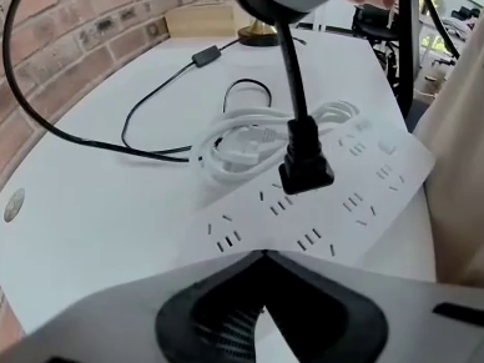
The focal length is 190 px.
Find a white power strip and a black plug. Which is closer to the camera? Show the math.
White power strip: at (381, 165), depth ≈ 14.5 cm
Black plug: at (306, 169), depth ≈ 8.1 cm
Comparison: 8.1 < 14.5
Answer: black plug
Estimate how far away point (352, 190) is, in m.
0.133
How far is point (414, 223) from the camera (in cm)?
14.5
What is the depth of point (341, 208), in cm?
12.5
